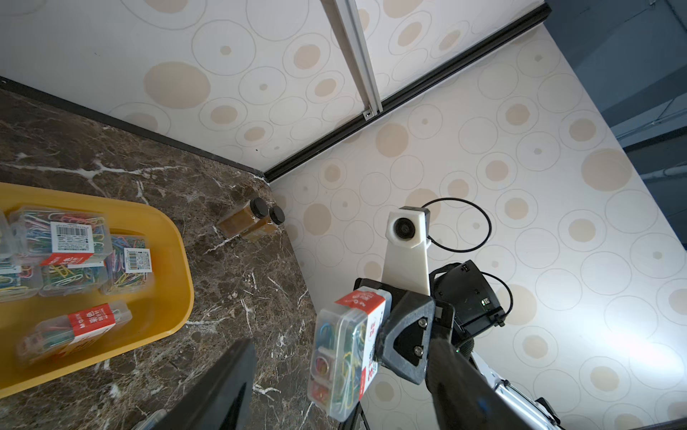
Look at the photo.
whats the distance to the yellow tub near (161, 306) from the gripper fingers
[mm] Tell me briefly.

roughly 351 millimetres

